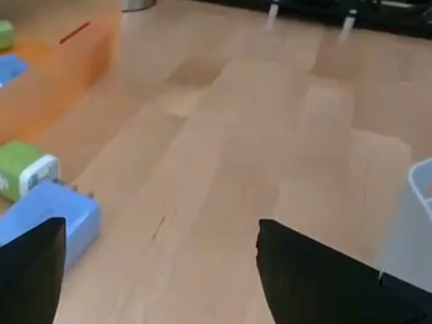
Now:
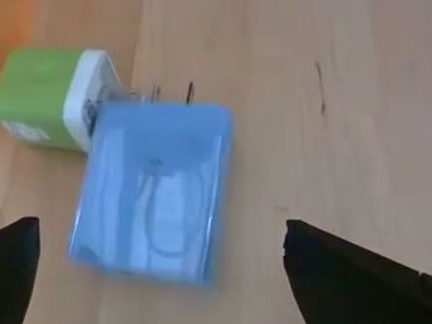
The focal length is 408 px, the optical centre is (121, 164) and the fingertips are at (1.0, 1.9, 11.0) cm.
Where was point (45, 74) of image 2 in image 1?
[21, 153]
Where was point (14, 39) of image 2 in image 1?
[20, 142]
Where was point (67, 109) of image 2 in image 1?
[22, 174]
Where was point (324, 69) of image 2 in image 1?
[166, 221]
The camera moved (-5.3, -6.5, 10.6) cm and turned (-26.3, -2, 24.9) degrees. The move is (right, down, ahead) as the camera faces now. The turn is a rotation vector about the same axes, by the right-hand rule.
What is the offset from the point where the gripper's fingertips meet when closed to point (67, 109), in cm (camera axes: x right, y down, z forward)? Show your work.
Same point in image 1: (22, 174)
Lens distortion: small
Corrected for the turn = (22, 174) rotated by (26.3, 2, -24.9) degrees = (2, 25)
Disparity in y = 25 − 109 = -84 px
Pixels from centre = 25 − 164 = -139 px
Depth = (focal length × move down − pixels from centre × move ahead) / disparity = (408 × (-6.5) − (-139) × 10.6) / (-84) = (-2652 − (-1473.4)) / (-84) = -1178.6 / (-84) = 14.0 cm
Right of the camera = (x − centre x) × depth / focal length = (67 − 121) × 14.0 / 408 = -1.9 cm
Down from the camera = (y − centre y) × depth / focal length = (109 − 164) × 14.0 / 408 = -1.9 cm
Offset = (right, down, depth) − fingertips = (-1.9, -1.9, 14.0) − (1.0, 1.9, 11.0) = (-2.9, -3.8, 3.0) cm
Between the fingers? no
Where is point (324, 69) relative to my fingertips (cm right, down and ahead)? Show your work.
Same point in image 1: (166, 221)
Lens distortion: small
Corrected for the turn = (166, 221) rotated by (26.3, 2, -24.9) degrees = (162, 5)
Disparity in x = 162 − 324 = -162 px
Pixels from centre = 162 − 121 = 41 px
Depth = (focal length × move right − pixels from centre × move ahead) / disparity = (408 × (-5.3) − 41 × 10.6) / (-162) = (-2162.4 − 434.6) / (-162) = -2597 / (-162) = 16.0 cm
Right of the camera = (x − centre x) × depth / focal length = (324 − 121) × 16.0 / 408 = 8.0 cm
Down from the camera = (y − centre y) × depth / focal length = (69 − 164) × 16.0 / 408 = -3.7 cm
Offset = (right, down, depth) − fingertips = (8.0, -3.7, 16.0) − (1.0, 1.9, 11.0) = (7.0, -5.6, 5.0) cm
Between the fingers? no
